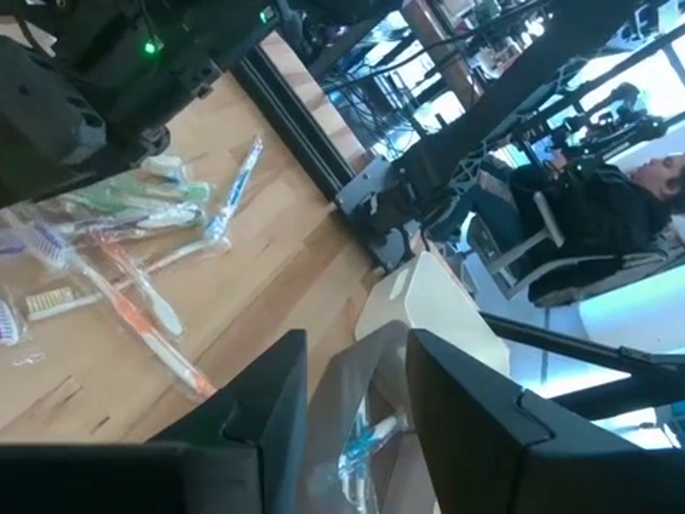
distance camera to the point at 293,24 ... 0.279 meters
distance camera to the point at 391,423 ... 0.489 meters
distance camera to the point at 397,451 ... 0.491 meters
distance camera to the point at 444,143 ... 0.530 meters
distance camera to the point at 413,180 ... 0.569 meters
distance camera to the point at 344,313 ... 0.537 meters
